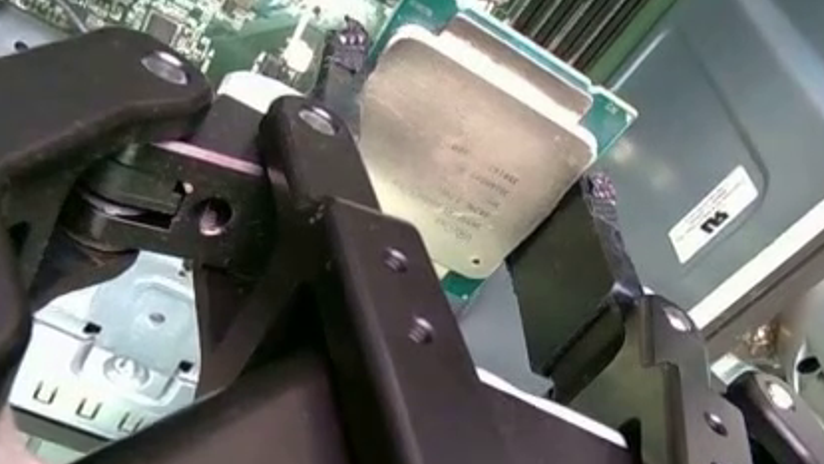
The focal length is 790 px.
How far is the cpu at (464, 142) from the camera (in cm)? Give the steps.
Real size: about 4.3 cm
Endpoints: (367, 77), (556, 203)
Apparent size = sqrt((556 - 367)^2 + (203 - 77)^2) = 227 px
Distance from the camera = focal length * real size / apparent size = 790 * 4.3 / 227 = 15.0 cm
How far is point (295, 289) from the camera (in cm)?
9.4
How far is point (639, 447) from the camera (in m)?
0.10
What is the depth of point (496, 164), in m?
0.15
